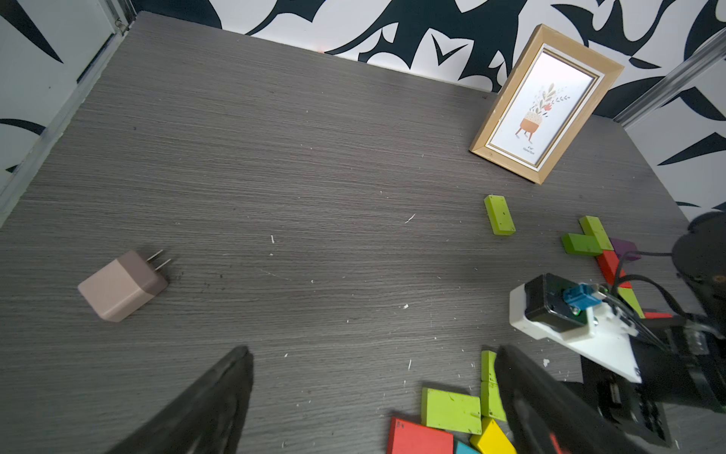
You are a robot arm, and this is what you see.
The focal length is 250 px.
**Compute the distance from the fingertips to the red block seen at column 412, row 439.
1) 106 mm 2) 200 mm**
2

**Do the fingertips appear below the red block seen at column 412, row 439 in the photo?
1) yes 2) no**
2

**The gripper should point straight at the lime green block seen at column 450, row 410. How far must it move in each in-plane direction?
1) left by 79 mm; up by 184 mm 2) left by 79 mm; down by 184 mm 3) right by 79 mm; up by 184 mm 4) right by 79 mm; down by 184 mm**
4

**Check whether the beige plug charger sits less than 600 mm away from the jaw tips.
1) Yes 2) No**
1

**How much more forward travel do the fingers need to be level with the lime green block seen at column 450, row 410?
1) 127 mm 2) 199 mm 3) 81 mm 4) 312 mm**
3

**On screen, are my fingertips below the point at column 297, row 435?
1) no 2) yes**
1

